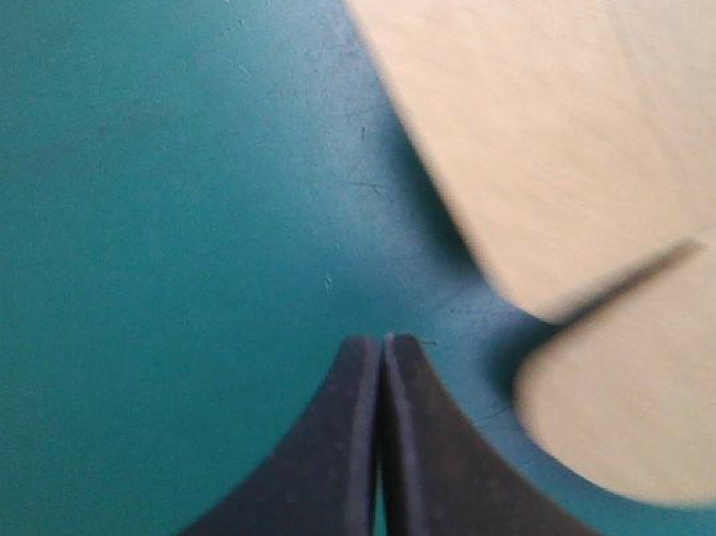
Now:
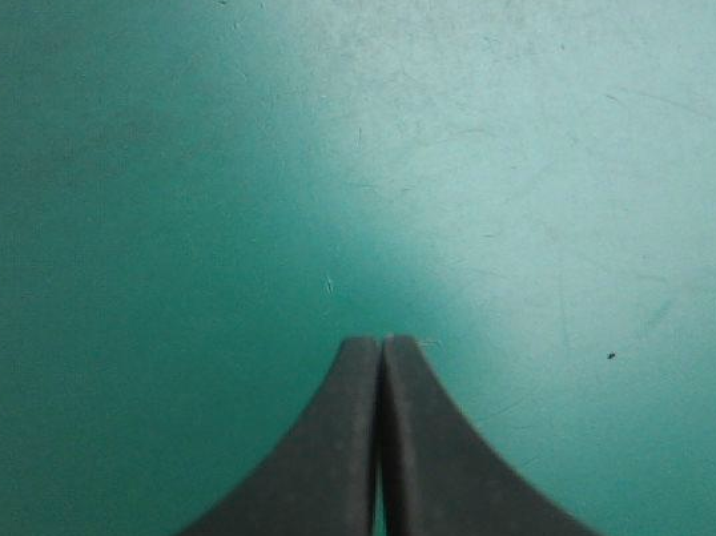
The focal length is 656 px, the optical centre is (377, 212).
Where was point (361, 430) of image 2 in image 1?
on the gripper
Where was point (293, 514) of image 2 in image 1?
on the gripper
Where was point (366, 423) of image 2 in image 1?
on the gripper
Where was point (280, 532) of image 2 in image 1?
on the gripper
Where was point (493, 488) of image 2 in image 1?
on the gripper
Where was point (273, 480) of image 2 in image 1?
on the gripper
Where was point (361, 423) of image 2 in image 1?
on the gripper
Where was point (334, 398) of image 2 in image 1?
on the gripper
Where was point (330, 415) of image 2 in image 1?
on the gripper
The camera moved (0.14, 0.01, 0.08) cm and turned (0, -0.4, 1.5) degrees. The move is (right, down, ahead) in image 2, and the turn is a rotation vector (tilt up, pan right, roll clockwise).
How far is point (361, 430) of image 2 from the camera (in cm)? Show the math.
Match in image 1: it moves with the camera, so can't triangulate
Depth ≈ 8.5 cm
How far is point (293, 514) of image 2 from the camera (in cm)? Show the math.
Match in image 1: it moves with the camera, so can't triangulate
Depth ≈ 6.6 cm
